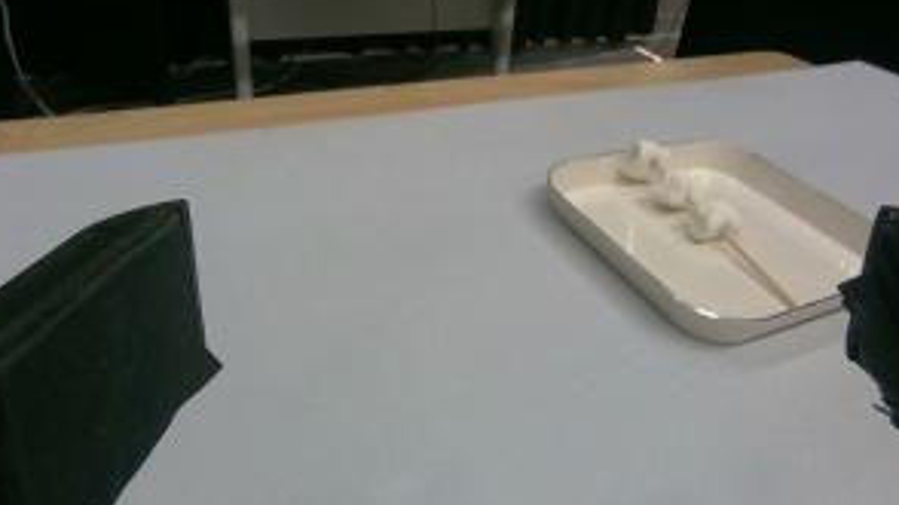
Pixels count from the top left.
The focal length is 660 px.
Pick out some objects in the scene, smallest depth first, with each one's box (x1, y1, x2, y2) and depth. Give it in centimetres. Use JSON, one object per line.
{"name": "white marshmallow skewer", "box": [688, 199, 798, 309], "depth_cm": 35.0}
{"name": "white rectangular tray", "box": [547, 141, 871, 343], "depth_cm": 37.0}
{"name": "white marshmallow skewer", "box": [621, 141, 670, 181], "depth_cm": 40.2}

